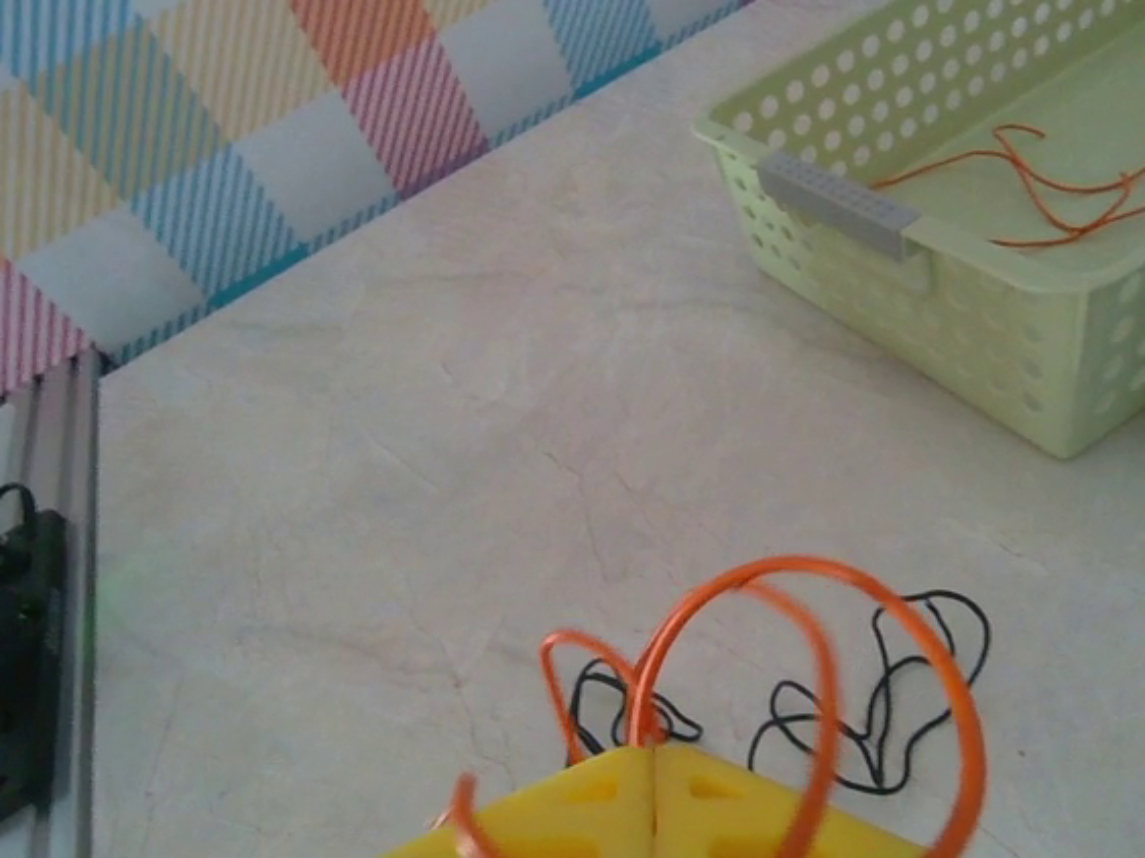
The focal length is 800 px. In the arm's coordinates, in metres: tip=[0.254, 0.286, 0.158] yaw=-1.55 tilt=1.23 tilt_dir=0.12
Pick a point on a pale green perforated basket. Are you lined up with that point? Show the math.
Pale green perforated basket: pixel (977, 346)
Going straight down, the gripper lands: below the image
Offset right in the image ≈ 0.088 m
Offset up in the image ≈ 0.184 m
Image right, in the arm's axes = (cos(yaw), sin(yaw)) = (cos(-1.55), sin(-1.55)) = (0.021, -1.000)
Image up, in the arm's axes = (-sin(yaw), cos(yaw)) = (1.000, 0.021)
Move = offset right × image right + offset up × image up = 0.088 × (0.021, -1.000) + 0.184 × (1.000, 0.021) = (0.186, -0.084) m
Goal = tip + move = (0.254, 0.286) + (0.186, -0.084) = (0.440, 0.202) m
Distance to move = √(0.186² + (-0.084)²) = 0.204 m
Lined up (within 0.02 m)? 0.204 ≥ 0.02, so no
